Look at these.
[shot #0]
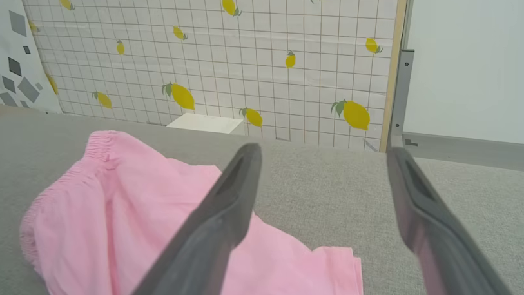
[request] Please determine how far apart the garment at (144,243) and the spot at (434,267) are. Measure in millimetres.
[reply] 238
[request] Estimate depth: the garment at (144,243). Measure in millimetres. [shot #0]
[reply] 265
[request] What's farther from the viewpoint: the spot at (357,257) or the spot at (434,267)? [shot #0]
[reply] spot at (357,257)
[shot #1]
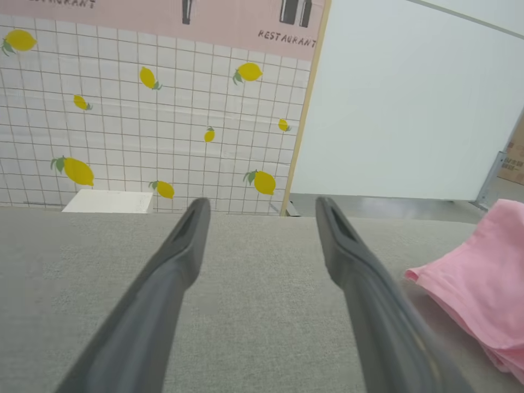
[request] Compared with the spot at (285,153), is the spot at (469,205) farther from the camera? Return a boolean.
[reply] true
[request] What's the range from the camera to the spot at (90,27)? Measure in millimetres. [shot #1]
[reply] 618
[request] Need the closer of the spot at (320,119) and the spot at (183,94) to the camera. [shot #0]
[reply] spot at (320,119)
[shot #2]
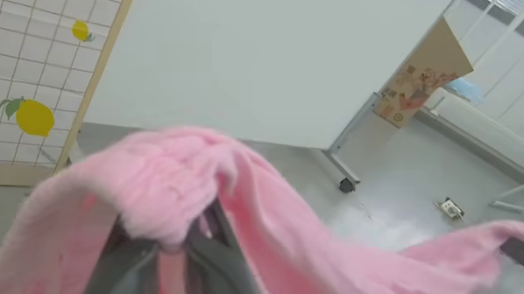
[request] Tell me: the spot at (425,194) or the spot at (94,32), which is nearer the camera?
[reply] spot at (94,32)
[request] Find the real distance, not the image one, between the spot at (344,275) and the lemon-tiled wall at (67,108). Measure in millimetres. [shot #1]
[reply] 872
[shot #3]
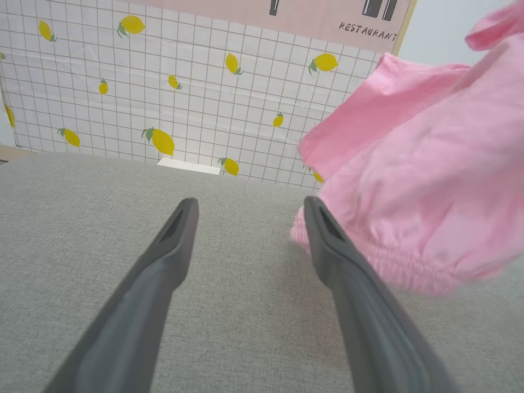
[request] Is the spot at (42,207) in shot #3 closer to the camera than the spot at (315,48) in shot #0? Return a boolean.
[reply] true
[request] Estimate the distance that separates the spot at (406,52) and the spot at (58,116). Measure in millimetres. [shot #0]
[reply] 841
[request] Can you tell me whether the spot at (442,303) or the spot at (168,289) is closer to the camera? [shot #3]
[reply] spot at (168,289)
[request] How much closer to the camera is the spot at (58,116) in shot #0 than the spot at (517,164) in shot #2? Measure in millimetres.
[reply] 2812
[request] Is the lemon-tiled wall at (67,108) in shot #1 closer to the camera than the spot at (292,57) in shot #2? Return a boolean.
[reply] true
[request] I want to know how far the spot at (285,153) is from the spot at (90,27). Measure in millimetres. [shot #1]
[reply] 642
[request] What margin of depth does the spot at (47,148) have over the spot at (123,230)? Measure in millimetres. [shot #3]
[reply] 642
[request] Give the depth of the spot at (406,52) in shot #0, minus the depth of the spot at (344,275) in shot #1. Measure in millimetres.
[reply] 778
